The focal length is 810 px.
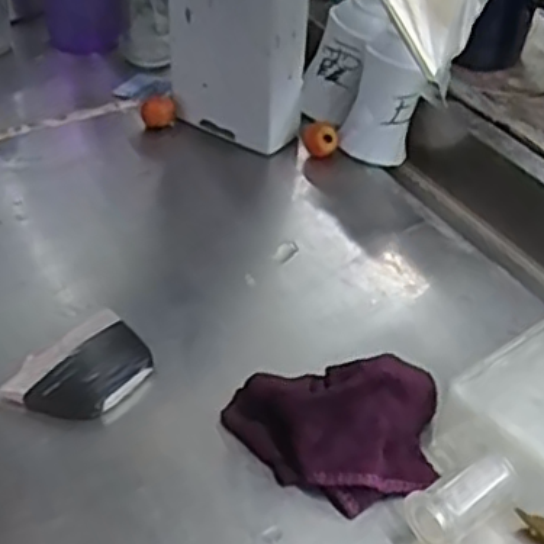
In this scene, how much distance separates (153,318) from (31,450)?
0.114m

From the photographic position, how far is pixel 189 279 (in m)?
0.539

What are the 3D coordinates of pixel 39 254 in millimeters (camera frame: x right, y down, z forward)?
(-160, -12, 557)

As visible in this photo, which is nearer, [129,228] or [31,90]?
[129,228]

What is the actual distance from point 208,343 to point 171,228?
0.397ft

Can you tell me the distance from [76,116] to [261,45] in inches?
7.44

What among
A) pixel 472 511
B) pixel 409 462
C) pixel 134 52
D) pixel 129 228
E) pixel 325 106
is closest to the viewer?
pixel 472 511

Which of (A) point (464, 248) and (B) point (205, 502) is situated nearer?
(B) point (205, 502)

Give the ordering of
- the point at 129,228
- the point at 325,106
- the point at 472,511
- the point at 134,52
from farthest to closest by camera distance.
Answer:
the point at 134,52
the point at 325,106
the point at 129,228
the point at 472,511

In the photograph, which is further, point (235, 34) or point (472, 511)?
point (235, 34)

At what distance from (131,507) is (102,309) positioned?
0.142 metres

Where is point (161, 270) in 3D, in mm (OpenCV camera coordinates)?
(-74, -1, 547)

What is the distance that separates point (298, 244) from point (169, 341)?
12.8 centimetres

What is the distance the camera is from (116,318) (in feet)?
1.643

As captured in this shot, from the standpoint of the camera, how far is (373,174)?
2.041 ft

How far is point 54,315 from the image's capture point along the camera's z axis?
20.05 inches

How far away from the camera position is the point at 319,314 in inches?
20.43

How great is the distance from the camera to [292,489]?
417 millimetres

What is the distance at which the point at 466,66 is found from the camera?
69.0 cm

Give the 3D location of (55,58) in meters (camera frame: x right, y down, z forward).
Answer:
(-0.206, -0.204, 0.772)

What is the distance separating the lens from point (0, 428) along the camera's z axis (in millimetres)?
442

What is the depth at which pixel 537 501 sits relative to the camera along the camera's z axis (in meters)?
0.403

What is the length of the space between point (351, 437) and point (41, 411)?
17.1 centimetres
